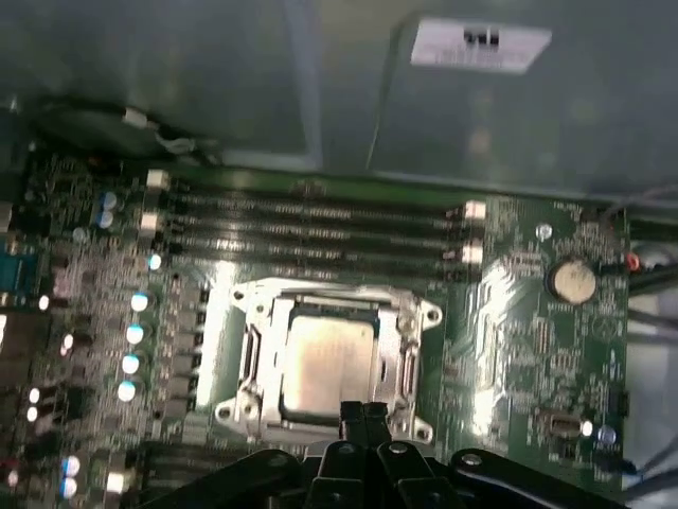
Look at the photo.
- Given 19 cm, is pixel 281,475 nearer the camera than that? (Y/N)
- Y
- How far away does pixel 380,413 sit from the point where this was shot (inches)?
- 5.6 in
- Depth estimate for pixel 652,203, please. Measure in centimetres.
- 20.1 cm
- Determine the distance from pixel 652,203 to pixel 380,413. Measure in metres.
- 0.169 m
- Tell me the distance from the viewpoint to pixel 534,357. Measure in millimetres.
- 202 mm
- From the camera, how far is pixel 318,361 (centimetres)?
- 19.3 cm
